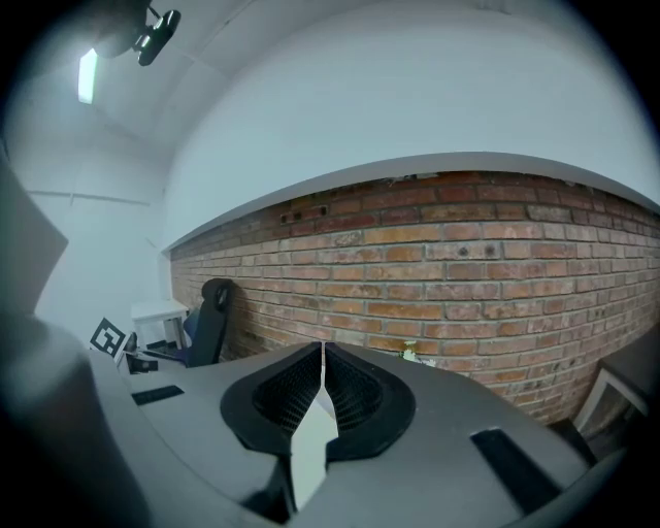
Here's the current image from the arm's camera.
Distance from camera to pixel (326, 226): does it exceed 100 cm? Nope
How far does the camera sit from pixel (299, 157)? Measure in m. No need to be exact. 0.43 m
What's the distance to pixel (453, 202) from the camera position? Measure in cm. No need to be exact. 37 cm
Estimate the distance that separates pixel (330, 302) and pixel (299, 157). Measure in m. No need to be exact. 0.50 m
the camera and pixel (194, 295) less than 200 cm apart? Yep
